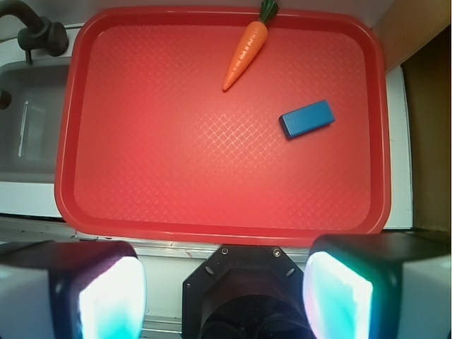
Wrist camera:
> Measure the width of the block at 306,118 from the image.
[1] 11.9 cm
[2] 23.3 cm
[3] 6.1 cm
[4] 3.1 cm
4
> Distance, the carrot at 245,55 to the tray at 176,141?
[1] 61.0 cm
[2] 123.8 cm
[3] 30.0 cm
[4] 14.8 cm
4
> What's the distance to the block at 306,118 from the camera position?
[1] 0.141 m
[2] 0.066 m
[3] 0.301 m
3
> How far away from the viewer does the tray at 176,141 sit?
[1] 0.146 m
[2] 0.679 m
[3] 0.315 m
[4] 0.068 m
3
